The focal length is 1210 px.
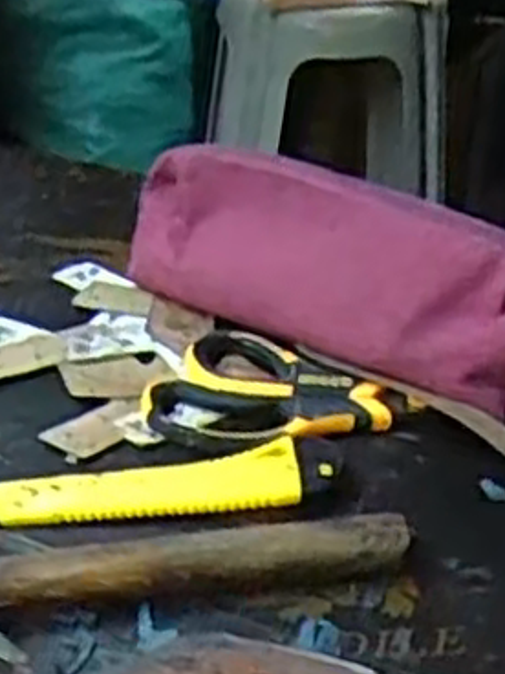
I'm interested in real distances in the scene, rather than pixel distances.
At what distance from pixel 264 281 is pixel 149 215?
0.095 m

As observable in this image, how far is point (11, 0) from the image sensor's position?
6.286 ft

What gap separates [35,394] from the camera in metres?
0.560

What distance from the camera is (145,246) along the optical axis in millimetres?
640

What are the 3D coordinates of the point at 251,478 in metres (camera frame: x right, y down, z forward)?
(0.000, 0.058, 0.496)

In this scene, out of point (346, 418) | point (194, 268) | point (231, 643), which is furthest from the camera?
point (194, 268)

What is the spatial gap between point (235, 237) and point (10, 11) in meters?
1.454

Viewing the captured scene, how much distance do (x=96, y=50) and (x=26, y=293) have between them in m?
1.285

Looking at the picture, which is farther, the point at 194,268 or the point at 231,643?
the point at 194,268

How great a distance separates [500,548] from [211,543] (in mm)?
118

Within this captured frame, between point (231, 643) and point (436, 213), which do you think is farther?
point (436, 213)

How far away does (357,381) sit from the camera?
0.552 metres

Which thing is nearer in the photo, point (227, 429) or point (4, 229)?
point (227, 429)

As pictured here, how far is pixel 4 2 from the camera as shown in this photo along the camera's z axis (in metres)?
1.920

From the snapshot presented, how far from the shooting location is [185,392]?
0.551 m

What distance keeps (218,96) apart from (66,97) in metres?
0.249

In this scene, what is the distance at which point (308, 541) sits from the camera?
45.5cm

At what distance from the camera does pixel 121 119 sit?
6.229 feet

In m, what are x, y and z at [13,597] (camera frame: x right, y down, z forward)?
(-0.087, 0.095, 0.428)

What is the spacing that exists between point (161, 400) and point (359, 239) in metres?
0.114

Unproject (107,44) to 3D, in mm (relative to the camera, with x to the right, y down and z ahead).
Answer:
(-219, -432, 1857)

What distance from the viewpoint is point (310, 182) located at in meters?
0.578

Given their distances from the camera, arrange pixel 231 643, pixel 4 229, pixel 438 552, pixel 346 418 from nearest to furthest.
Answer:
pixel 231 643 → pixel 438 552 → pixel 346 418 → pixel 4 229
